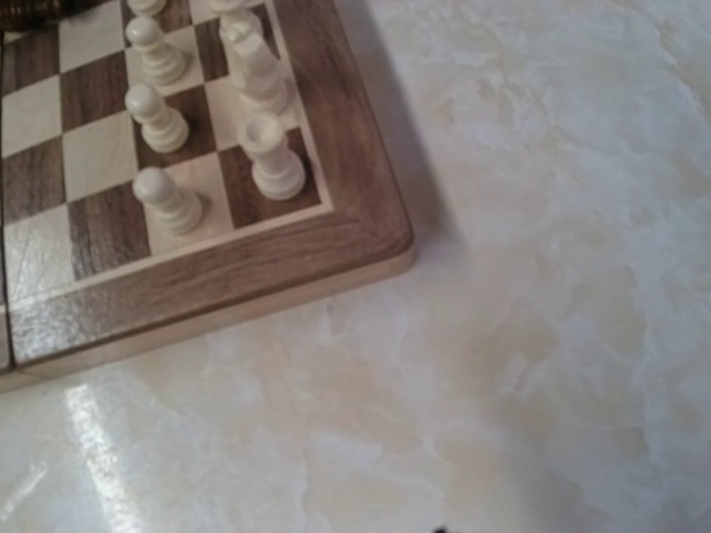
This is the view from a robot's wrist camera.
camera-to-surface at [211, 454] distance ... 18.8 centimetres
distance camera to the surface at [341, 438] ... 18.6 centimetres
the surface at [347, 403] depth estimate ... 18.9 centimetres
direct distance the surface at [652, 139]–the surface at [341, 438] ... 16.4 centimetres
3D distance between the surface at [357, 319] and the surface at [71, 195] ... 11.3 centimetres
